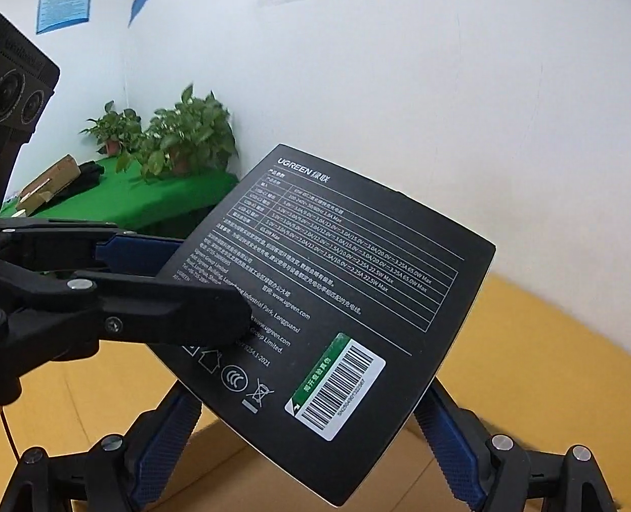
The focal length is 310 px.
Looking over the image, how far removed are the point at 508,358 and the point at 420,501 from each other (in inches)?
11.75

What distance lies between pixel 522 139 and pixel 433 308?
0.577 m

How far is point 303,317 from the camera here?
0.101 m

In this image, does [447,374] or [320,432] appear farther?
[447,374]

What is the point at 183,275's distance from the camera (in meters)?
0.112

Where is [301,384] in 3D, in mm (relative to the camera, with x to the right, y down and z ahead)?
(-4, 40, 90)

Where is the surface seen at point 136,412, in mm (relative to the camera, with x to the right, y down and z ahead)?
(-233, 197, 317)

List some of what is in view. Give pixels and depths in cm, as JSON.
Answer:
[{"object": "green-covered table", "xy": [128, 198], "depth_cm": 97.6}]

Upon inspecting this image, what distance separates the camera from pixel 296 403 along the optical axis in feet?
0.288

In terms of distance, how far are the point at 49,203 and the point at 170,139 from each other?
27.05 inches

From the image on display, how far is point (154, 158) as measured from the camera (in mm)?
896

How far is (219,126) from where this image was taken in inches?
38.68

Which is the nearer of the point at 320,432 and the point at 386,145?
the point at 320,432

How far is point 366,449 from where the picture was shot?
80 mm

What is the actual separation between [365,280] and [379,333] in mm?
19

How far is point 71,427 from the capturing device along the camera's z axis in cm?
27.2

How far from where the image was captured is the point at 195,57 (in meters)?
1.040

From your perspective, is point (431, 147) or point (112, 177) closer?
point (431, 147)
